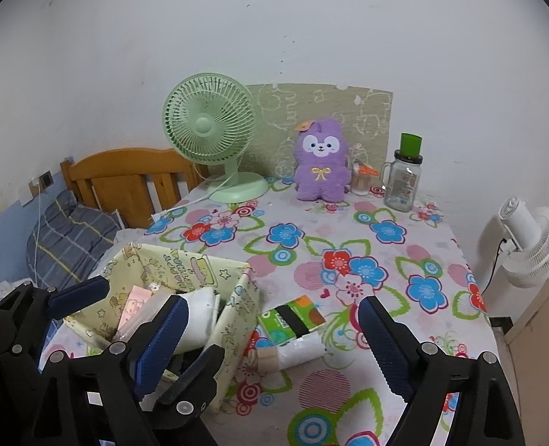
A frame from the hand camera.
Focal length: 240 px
Measured from the camera, the surface at 270,71 is 56.1 centimetres away.
Measured from the camera, the surface at 108,219 is 88.4 centimetres away.
Measured from the camera, the surface at 380,203 is 56.9 centimetres away.
Measured from the camera, the surface at 84,147 is 84.6 centimetres away.
Measured from the camera, the surface at 396,200 is 52.2 centimetres away.
